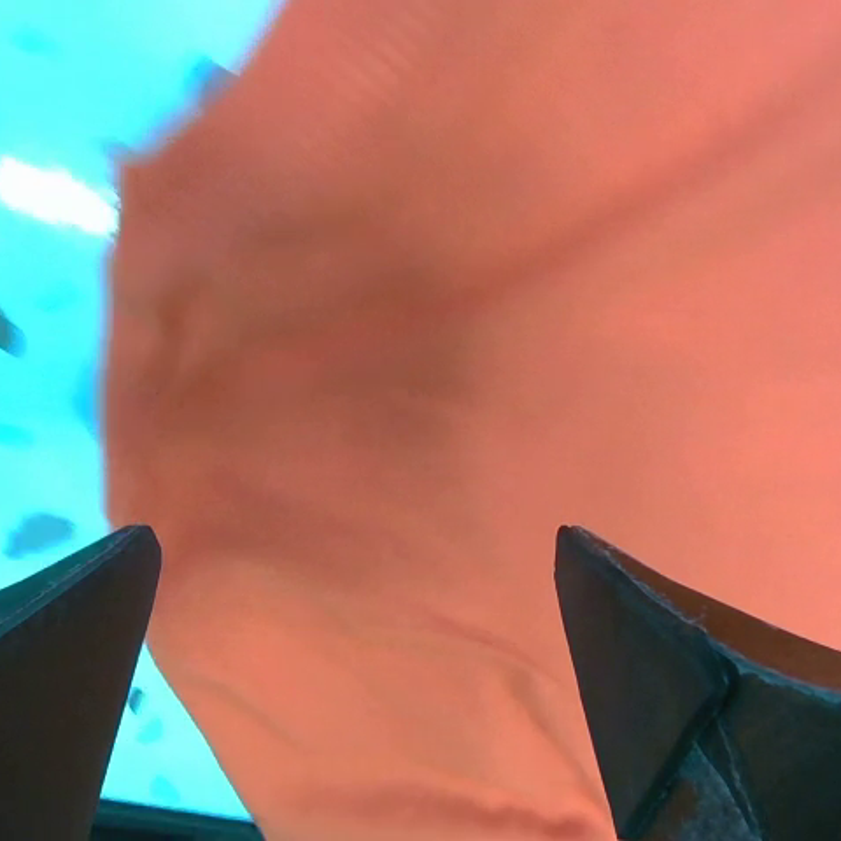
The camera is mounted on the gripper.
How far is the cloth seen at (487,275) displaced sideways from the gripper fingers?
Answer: For the cloth seen at (487,275): 3.2 cm right.
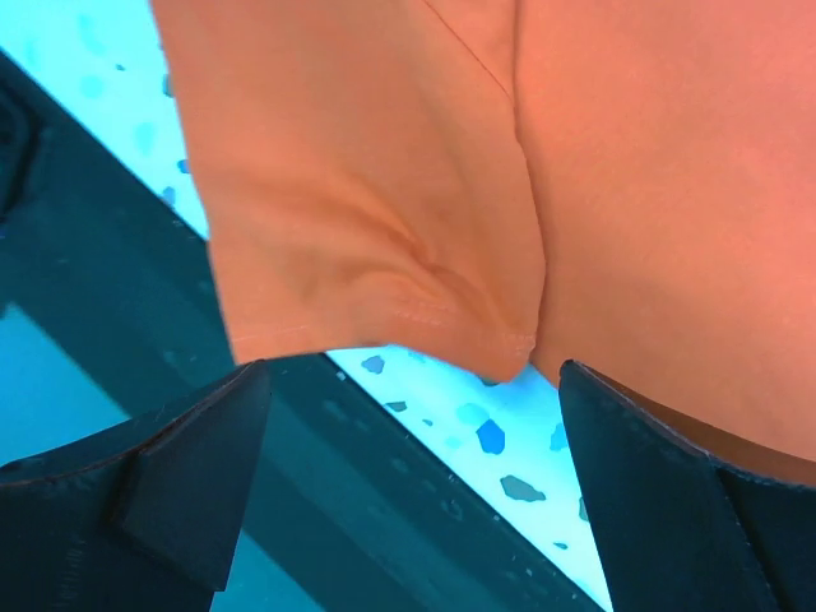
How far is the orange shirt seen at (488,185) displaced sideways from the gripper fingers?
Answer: For the orange shirt seen at (488,185): 2.6 cm right.
